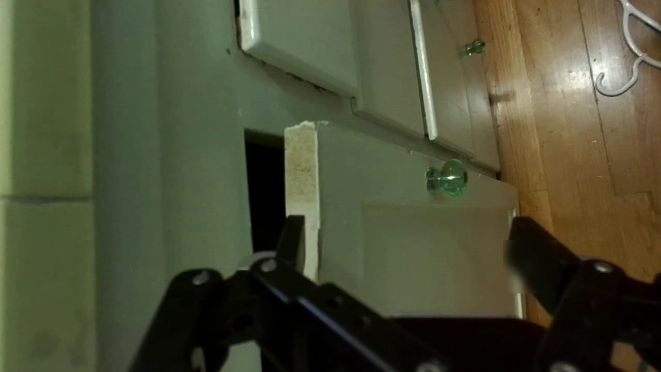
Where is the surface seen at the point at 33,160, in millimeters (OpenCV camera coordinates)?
(-84, -8, 107)

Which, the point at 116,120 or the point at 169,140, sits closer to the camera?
the point at 116,120

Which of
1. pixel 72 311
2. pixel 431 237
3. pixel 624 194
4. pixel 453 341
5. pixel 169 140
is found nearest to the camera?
pixel 453 341

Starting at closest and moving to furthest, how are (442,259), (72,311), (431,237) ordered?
(72,311) → (431,237) → (442,259)

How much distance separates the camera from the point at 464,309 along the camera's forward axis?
42.0 cm

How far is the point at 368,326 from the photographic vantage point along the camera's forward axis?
84 mm

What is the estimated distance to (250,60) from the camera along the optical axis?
21.6cm

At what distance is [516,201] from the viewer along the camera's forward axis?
0.834 metres

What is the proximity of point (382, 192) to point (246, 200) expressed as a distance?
9.1cm

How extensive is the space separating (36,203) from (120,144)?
0.142 ft

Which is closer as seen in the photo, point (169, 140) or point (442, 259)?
point (169, 140)

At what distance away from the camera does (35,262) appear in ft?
0.341

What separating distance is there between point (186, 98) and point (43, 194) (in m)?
0.082

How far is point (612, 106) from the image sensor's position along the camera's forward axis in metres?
0.766

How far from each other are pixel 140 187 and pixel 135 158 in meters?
0.012

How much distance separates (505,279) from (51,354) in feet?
2.257

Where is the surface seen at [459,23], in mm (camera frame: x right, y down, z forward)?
(233, -304, 702)

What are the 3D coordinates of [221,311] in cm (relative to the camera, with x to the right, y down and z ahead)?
(-3.2, 3.6, 10.9)

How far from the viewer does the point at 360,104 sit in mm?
305

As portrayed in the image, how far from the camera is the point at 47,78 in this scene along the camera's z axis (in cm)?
11.3

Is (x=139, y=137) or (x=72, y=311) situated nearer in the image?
(x=72, y=311)

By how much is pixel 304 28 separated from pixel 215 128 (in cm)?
9.3

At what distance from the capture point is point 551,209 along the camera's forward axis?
817 mm
